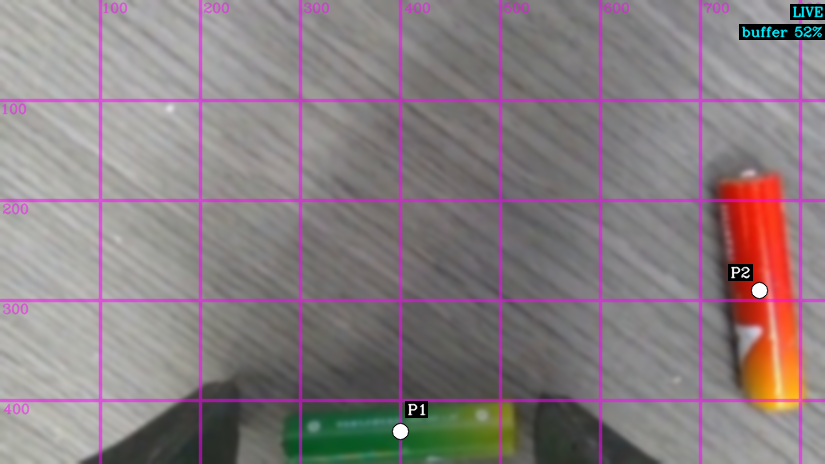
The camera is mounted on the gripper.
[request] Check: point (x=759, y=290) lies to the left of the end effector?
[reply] No
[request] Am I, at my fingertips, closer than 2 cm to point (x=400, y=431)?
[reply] Yes
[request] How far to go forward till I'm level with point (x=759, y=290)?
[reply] Around 0.9 cm to go.
